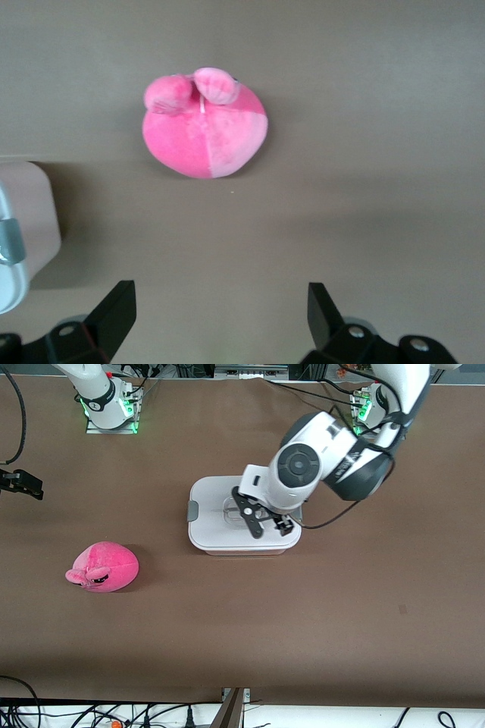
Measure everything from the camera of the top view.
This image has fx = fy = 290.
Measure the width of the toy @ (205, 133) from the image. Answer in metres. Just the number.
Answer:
0.190
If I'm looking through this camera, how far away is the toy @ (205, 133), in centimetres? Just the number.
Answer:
39.1
